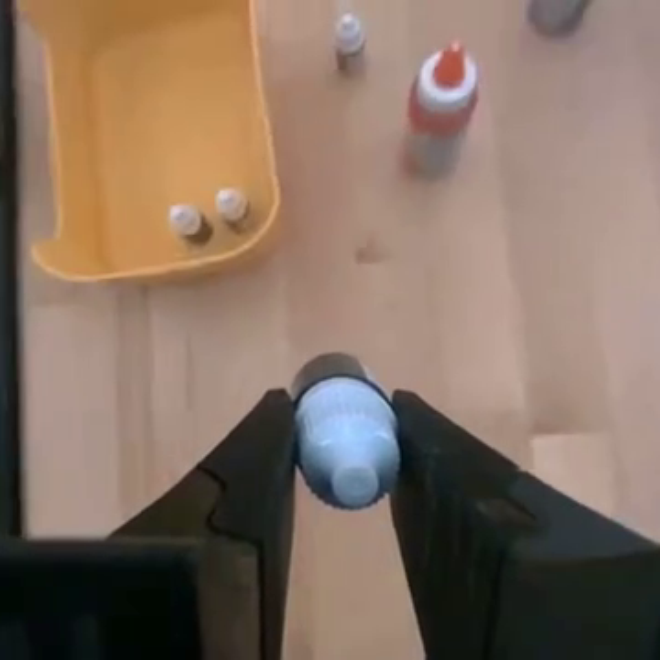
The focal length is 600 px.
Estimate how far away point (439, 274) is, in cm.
37.0
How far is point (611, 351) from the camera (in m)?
0.350
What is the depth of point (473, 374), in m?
0.360
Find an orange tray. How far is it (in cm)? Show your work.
Location: (127, 165)
Edges: (50, 141), (271, 130)
Span in pixels = √((271 - 50)² + (141 - 130)²) = 221 px
True span ≈ 14.0 cm
Distance from the camera = focal length × true span / span in pixels = 600 × 14.0 / 221 = 38.0 cm
